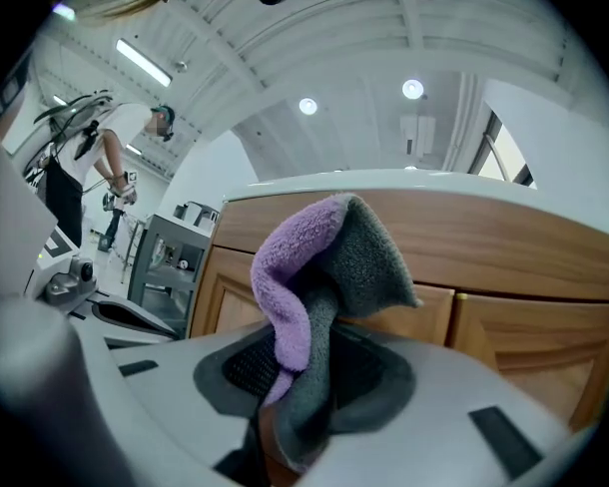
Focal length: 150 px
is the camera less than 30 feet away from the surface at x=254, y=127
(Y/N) Y
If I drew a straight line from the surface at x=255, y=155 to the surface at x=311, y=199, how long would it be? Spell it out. twenty-one feet
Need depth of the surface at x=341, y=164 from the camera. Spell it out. seventeen feet
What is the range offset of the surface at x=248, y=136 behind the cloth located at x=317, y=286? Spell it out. fifteen feet
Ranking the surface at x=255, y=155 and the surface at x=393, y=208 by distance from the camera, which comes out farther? the surface at x=255, y=155
